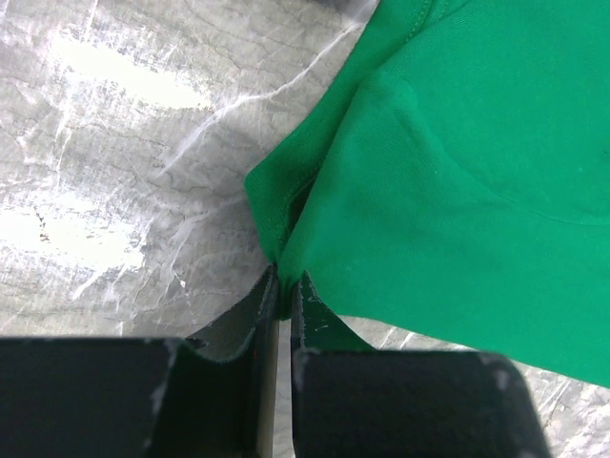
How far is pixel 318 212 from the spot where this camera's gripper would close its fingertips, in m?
0.028

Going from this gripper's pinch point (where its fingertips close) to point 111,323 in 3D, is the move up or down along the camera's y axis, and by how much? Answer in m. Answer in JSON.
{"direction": "down", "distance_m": 0.019}

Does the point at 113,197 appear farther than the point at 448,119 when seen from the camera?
No

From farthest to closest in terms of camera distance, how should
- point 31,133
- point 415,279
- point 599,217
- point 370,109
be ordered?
point 599,217 → point 415,279 → point 370,109 → point 31,133

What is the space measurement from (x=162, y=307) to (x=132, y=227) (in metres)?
0.035

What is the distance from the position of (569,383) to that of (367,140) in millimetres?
222

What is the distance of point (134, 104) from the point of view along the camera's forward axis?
0.131m

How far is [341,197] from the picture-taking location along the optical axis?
0.156m

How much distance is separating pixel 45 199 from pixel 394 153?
13.4 cm

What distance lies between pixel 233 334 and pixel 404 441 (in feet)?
0.191

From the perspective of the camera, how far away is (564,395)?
24.5 cm

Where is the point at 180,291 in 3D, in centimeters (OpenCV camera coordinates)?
(-5.0, 2.4, 15.1)

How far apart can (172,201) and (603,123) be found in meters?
0.214

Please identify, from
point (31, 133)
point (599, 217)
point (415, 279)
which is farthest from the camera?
point (599, 217)

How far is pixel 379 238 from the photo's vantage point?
16.8cm

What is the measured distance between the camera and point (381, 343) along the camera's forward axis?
18.8cm

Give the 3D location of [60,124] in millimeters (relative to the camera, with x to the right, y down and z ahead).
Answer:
(-82, -36, 125)

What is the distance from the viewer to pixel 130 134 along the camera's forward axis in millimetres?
132

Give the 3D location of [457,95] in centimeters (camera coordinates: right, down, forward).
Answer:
(6.8, -6.0, 16.4)

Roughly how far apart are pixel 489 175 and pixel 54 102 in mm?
181

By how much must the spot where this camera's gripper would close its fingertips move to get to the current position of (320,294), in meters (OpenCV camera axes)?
(0.013, 0.010, 0.016)

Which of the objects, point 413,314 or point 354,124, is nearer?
point 354,124

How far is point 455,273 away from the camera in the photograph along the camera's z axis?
185 millimetres

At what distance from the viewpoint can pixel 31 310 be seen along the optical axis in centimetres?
13.5

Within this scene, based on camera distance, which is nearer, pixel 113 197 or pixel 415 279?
pixel 113 197

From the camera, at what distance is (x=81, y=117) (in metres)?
0.127

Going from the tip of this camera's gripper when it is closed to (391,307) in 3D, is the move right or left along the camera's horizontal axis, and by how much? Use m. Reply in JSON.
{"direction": "right", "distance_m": 0.048}
